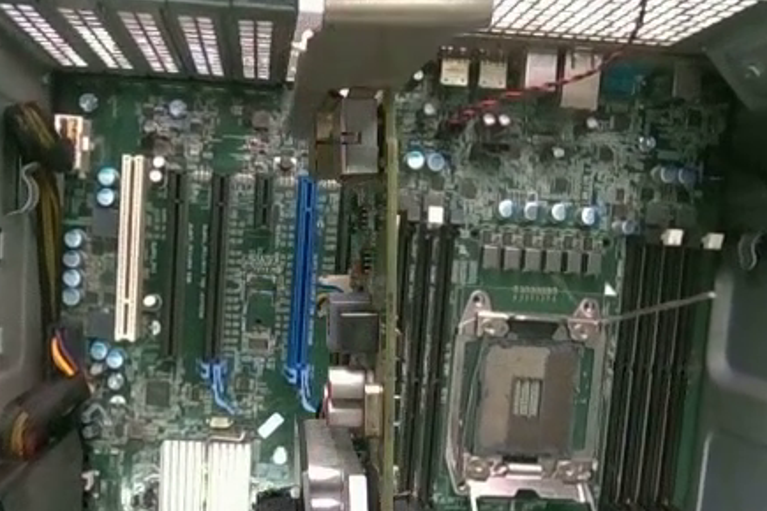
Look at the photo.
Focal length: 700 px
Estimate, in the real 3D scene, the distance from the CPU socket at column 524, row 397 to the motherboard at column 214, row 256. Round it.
about 7 in
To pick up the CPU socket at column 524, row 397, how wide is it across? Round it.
about 3 in
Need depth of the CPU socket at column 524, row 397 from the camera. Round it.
about 14 in
